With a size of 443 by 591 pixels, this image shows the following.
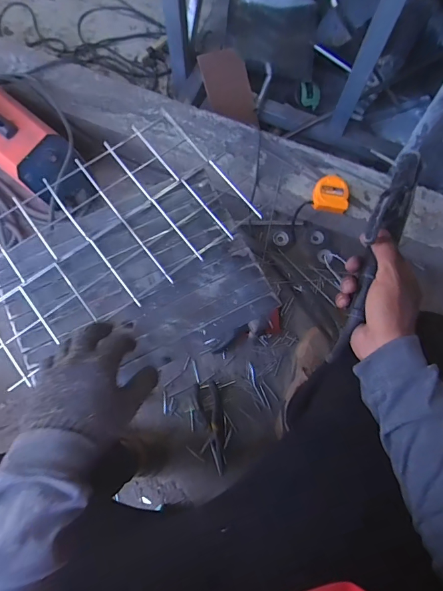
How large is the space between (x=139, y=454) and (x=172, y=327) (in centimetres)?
38.4

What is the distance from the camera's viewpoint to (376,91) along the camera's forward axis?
47.28 inches

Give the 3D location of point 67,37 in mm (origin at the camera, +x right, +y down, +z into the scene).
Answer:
(-606, -1014, 1449)

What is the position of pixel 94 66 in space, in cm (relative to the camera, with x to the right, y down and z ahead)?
(-48.8, -88.2, 141.7)

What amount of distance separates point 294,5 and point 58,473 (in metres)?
1.492

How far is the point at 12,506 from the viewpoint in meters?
0.282

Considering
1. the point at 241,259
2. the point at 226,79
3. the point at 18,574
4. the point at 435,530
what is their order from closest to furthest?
the point at 18,574
the point at 435,530
the point at 241,259
the point at 226,79

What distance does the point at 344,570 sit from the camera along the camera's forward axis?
0.467 meters

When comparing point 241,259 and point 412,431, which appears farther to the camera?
point 241,259

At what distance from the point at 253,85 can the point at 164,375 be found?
941 millimetres

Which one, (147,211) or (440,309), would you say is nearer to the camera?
(147,211)

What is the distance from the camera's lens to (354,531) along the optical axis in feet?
1.545

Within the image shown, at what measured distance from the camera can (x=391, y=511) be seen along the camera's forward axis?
0.443 m

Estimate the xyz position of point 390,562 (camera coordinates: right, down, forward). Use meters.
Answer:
(0.199, 0.313, 0.433)

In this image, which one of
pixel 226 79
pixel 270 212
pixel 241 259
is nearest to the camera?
pixel 241 259

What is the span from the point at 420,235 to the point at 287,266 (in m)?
0.317

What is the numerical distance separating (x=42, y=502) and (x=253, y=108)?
1.174 m

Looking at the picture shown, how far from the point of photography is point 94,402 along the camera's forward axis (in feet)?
1.101

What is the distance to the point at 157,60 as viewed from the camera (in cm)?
139.6

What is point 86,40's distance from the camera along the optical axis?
1.450 meters

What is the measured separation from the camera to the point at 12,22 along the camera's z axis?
1459 millimetres

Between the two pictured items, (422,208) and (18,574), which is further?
(422,208)

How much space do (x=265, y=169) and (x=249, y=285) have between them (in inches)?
18.76
